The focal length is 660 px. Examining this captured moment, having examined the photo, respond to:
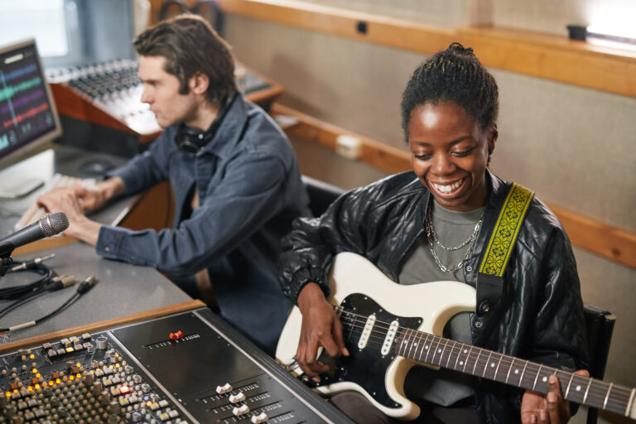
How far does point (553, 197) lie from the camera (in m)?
2.56

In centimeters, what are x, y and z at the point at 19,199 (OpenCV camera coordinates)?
(-102, -4, 226)

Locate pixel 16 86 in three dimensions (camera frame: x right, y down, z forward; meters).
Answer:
(-1.05, -0.44, 2.31)

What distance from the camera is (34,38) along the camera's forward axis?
2.36 meters

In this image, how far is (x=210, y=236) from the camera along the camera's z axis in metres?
1.88

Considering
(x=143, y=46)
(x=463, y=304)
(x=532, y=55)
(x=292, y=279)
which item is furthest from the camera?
(x=532, y=55)

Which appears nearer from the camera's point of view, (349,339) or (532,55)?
(349,339)

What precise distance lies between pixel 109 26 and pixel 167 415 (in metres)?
2.54

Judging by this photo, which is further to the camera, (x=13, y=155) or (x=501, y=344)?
(x=13, y=155)

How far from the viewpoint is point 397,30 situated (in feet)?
9.84

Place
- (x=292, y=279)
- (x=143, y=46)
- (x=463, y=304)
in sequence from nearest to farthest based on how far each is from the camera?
1. (x=463, y=304)
2. (x=292, y=279)
3. (x=143, y=46)

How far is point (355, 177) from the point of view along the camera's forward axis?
11.4ft

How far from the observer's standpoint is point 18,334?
4.84ft

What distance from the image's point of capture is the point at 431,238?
5.32 feet

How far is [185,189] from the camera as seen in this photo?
2186 mm

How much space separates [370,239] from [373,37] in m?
1.68

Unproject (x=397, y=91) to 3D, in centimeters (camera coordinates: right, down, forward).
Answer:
(38, -57, 312)

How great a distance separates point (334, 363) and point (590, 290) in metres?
1.31

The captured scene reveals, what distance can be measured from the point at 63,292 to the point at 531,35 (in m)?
1.88

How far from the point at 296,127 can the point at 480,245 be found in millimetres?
2199

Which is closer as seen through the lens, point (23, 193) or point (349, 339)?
point (349, 339)

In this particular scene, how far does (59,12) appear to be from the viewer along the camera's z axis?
326 centimetres

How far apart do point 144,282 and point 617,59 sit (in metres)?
1.66
